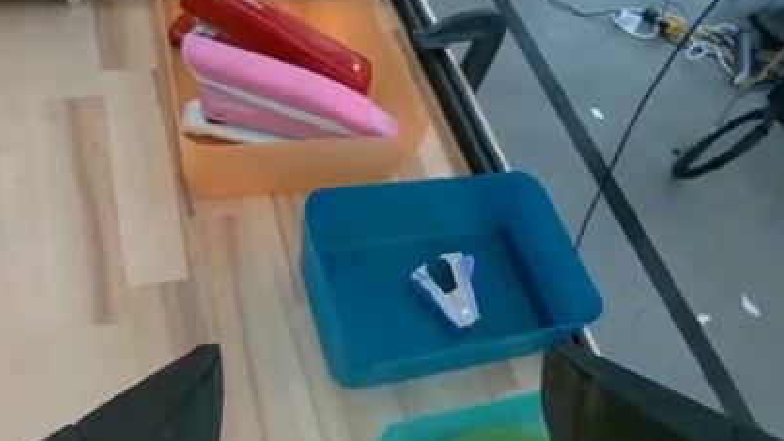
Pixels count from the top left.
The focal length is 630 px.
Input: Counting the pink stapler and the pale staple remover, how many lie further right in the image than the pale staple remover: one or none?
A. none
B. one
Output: A. none
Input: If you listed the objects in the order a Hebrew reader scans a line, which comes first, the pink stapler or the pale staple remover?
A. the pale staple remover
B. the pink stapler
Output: A. the pale staple remover
